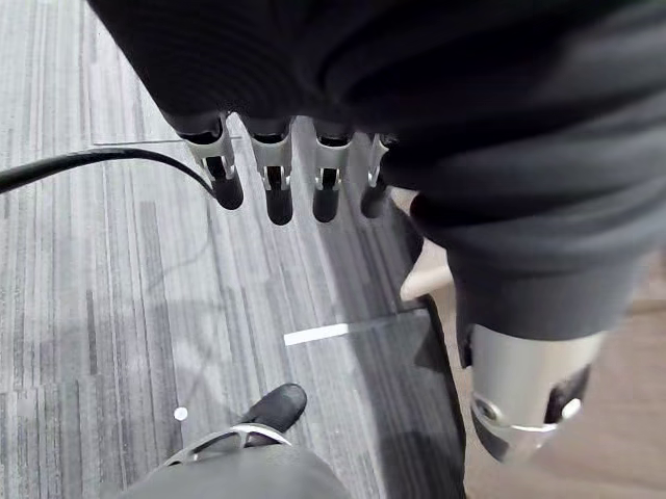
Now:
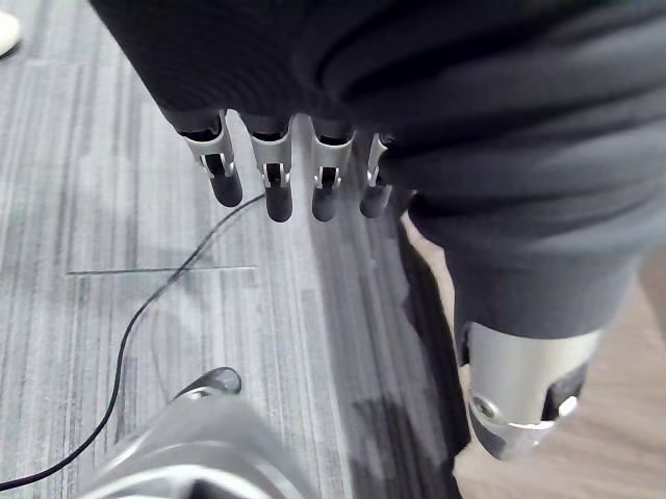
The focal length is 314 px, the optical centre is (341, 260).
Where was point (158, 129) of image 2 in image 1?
hidden
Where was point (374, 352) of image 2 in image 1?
[349, 220]
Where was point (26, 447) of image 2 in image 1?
[88, 298]
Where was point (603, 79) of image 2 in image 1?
on the gripper
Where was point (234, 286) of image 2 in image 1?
hidden
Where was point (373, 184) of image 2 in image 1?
on the gripper
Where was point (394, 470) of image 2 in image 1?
[375, 298]
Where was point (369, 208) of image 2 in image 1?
on the gripper
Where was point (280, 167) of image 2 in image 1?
on the gripper
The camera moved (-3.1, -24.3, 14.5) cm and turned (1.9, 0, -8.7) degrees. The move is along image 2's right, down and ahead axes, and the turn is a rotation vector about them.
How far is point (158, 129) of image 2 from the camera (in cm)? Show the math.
Match in image 1: hidden, so can't triangulate
Depth by eye ≈ 64.0 cm
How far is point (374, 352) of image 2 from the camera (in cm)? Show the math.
Match in image 1: (349, 220)
Lens distortion: small
With the camera's turn undone = (349, 220) rotated by (-1.9, 0, 8.7) degrees = (354, 232)
Parallax in y = 232 − 352 = -120 px
Pixels from centre = 232 − 260 = -28 px
Depth = (focal length × move down − pixels from centre × move ahead) ÷ parallax = (314 × (-24.3) − (-28) × 14.5) ÷ (-120) = (-7630.2 − (-406)) ÷ (-120) = -7224.2 ÷ (-120) = 60.2 cm
